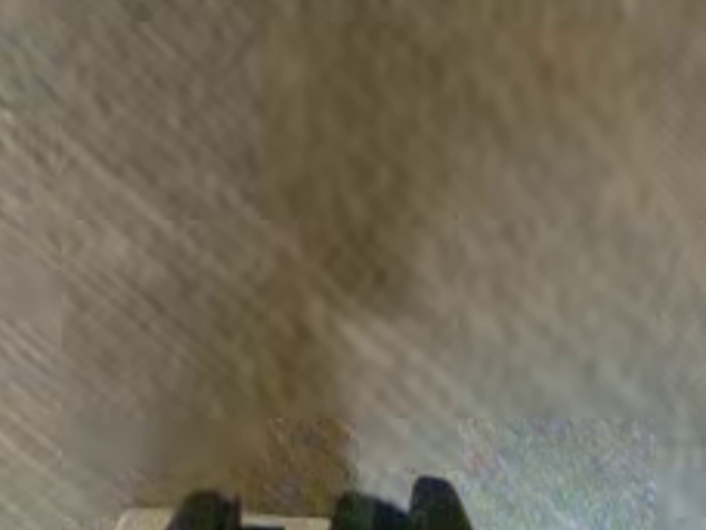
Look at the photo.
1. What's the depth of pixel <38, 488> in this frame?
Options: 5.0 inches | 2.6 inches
5.0 inches
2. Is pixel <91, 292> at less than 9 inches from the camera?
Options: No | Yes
Yes
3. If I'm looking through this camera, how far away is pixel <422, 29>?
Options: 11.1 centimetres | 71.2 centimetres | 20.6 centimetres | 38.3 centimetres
11.1 centimetres
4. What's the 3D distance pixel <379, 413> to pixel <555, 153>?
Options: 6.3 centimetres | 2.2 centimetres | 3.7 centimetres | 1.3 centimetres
3.7 centimetres
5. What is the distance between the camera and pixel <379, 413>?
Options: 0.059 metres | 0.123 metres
0.123 metres
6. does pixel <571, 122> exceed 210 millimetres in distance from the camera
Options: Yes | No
No
